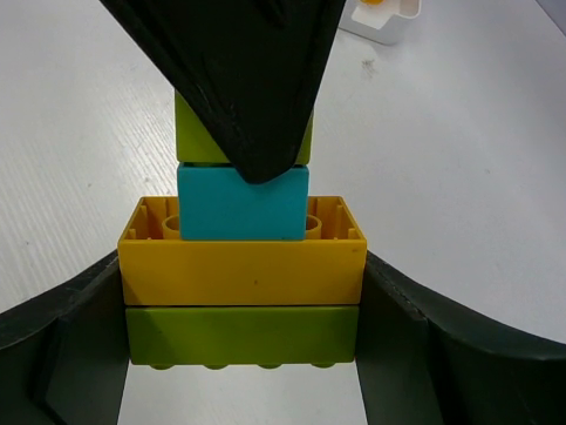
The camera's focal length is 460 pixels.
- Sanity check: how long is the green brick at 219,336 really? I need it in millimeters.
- roughly 62 millimeters
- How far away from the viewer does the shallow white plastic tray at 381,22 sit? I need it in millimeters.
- roughly 435 millimeters
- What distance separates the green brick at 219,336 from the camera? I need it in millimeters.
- roughly 127 millimeters
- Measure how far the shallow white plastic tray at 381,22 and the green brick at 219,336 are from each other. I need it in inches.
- roughly 15.4 inches
